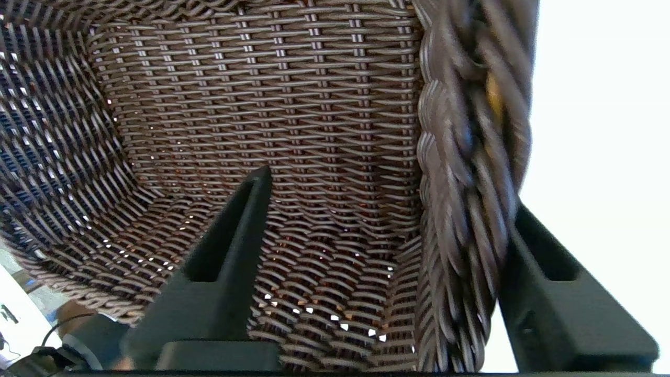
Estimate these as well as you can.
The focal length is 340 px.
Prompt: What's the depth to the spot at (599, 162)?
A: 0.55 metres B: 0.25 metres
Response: B

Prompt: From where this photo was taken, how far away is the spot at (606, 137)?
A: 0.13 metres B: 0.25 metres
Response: B

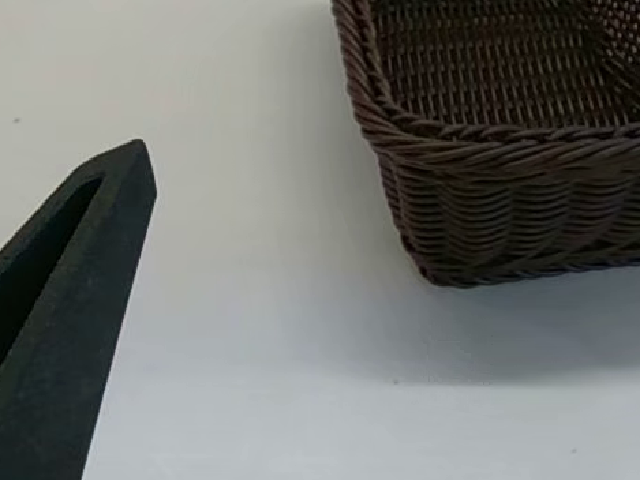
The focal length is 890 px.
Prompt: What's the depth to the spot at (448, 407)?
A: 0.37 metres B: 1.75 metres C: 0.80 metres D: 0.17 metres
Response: A

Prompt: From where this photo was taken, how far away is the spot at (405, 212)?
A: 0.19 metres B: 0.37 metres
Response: B

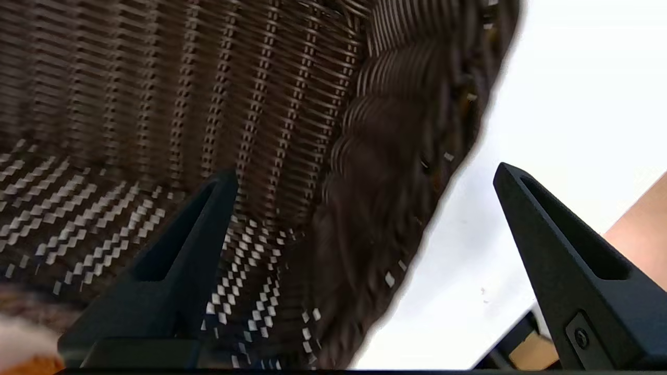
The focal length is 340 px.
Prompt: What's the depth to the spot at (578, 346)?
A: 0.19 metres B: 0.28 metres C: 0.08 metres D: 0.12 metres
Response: C

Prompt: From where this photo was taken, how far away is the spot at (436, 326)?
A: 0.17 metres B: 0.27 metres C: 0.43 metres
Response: B

